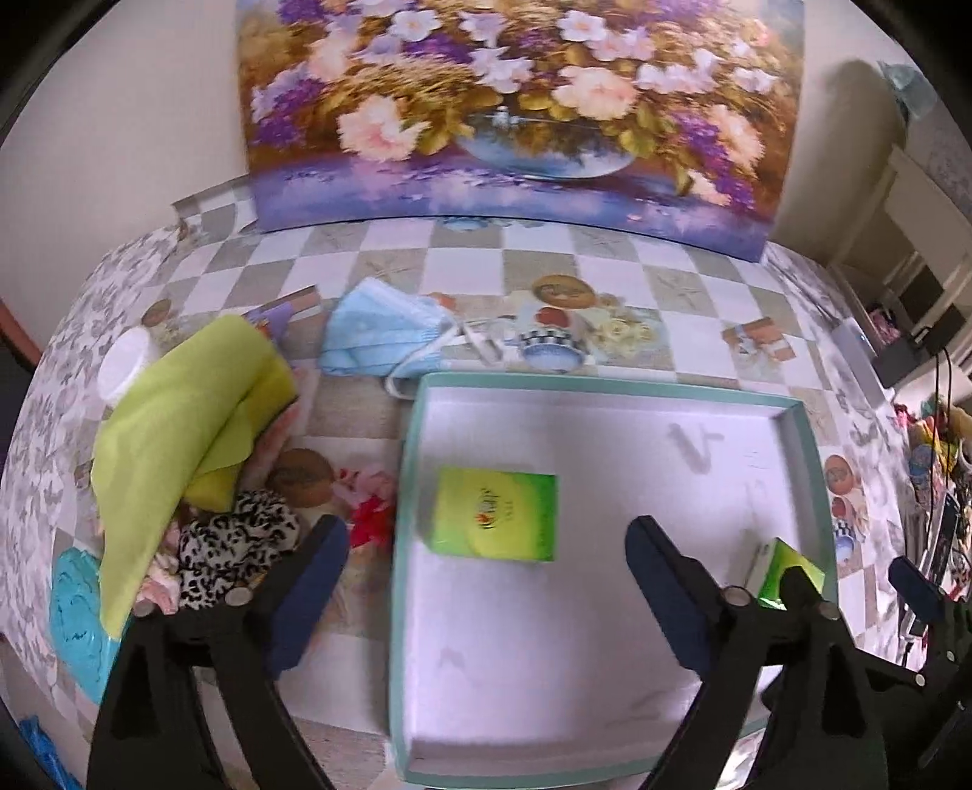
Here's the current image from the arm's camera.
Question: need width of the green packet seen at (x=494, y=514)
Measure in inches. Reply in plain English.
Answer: Looks like 2.4 in.

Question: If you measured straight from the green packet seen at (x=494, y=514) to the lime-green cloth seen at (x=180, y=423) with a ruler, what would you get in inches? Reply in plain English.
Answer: It's about 6.6 in.

